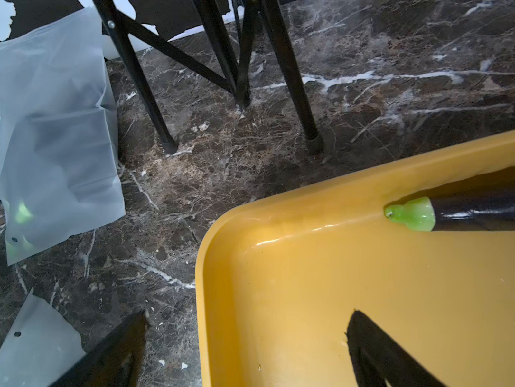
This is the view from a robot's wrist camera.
In the camera image, if the gripper moves a little to the left, is it moving away from or toward the eggplant?

away from

Which side of the image, right or left, is nearer to the eggplant?

right

